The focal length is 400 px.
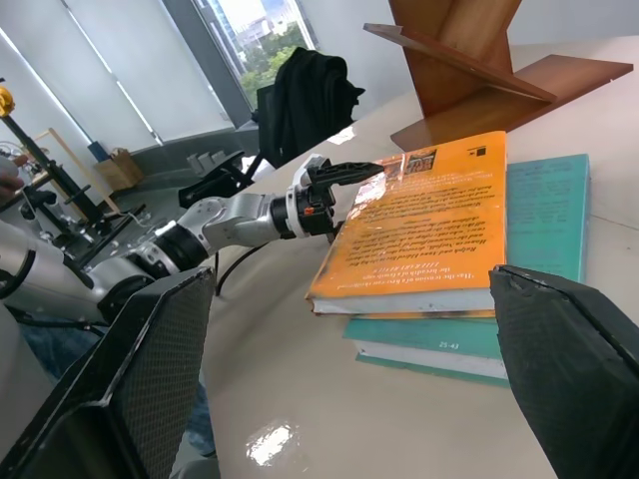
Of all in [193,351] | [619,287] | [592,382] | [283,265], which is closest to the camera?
[592,382]

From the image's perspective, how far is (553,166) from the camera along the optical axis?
350mm

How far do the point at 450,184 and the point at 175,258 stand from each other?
0.290 m

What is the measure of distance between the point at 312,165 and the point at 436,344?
235 mm

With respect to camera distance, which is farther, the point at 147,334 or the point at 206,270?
the point at 206,270

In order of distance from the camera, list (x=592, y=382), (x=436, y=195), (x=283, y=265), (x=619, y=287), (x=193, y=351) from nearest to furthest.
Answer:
(x=592, y=382)
(x=193, y=351)
(x=619, y=287)
(x=436, y=195)
(x=283, y=265)

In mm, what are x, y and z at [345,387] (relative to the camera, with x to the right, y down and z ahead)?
(27, 118, 315)

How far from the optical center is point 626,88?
1.541 feet

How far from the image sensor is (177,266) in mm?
417

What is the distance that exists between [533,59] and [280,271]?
0.563m

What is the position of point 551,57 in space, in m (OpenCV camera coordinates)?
(0.385, -0.296, 0.621)

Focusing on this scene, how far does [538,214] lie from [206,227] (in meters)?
0.323

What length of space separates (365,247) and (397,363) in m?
0.101

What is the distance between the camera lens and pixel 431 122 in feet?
2.068

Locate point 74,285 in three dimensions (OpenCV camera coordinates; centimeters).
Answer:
(-21.8, 4.1, 35.7)

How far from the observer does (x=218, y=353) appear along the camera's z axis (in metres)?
0.422

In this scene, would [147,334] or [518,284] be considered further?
[518,284]

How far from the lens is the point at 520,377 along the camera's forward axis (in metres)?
0.084

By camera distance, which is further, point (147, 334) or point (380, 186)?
point (380, 186)

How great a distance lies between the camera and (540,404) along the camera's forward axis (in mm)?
76

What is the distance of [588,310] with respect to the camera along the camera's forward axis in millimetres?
68

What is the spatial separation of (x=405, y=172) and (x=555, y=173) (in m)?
0.141

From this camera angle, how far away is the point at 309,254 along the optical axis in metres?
0.493
